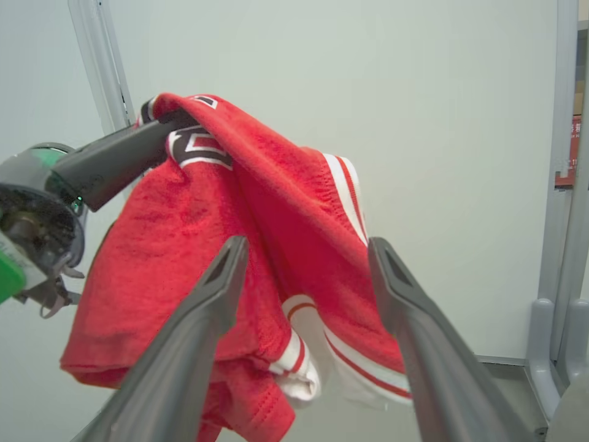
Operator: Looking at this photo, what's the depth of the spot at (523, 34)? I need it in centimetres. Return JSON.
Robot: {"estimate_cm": 49.3}
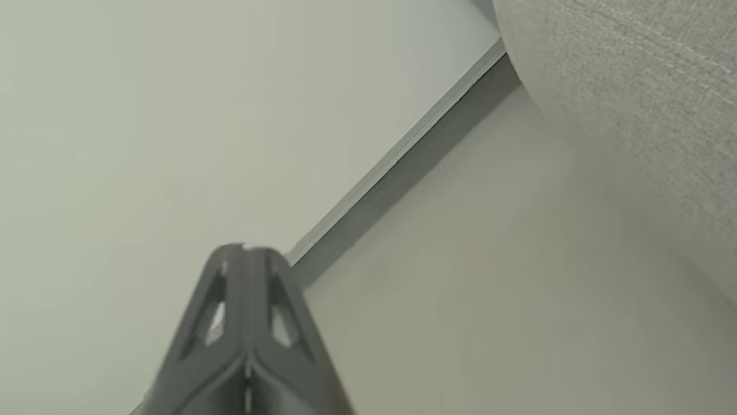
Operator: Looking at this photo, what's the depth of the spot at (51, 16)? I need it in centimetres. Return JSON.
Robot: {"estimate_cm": 60.8}
